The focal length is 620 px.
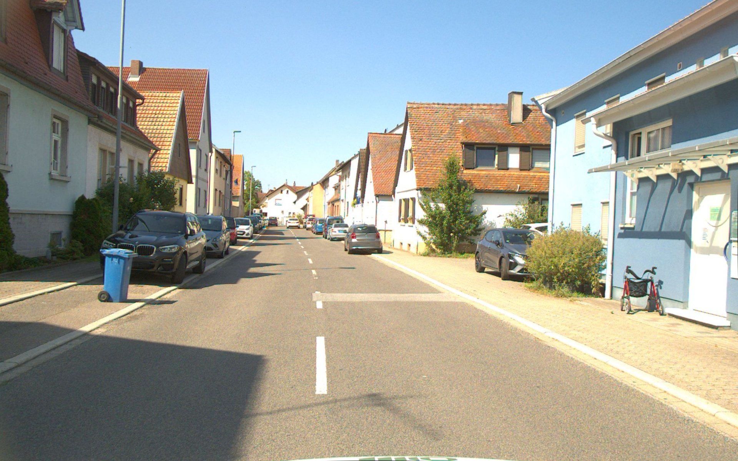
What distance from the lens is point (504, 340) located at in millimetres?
8532

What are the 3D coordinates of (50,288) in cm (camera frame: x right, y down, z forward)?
(-657, 120, 1258)

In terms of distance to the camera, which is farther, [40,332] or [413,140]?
[413,140]

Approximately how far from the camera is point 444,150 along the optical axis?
3204cm

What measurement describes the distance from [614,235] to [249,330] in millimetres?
8510

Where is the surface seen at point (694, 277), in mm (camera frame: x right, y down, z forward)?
(5564, 841, 10819)

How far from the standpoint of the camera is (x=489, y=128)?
3217cm

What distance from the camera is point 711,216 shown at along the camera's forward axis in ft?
34.3

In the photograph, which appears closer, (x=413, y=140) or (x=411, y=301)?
(x=411, y=301)

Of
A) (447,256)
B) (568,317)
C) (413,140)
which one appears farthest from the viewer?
(413,140)

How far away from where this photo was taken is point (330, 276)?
18.6m

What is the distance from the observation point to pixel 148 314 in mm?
10669

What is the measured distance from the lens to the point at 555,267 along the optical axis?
47.1 ft

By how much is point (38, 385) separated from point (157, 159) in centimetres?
2946

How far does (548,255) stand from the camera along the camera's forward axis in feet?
47.7

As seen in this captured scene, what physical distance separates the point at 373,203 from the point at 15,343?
39.6m

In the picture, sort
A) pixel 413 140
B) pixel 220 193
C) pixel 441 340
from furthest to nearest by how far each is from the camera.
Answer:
pixel 220 193 → pixel 413 140 → pixel 441 340

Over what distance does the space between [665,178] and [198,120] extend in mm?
38437

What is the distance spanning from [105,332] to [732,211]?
9.60 m

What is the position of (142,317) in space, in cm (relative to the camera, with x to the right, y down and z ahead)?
(-381, 142, 1017)

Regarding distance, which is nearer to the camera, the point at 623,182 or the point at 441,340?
the point at 441,340

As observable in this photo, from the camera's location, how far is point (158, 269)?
568 inches

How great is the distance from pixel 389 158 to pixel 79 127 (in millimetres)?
28082
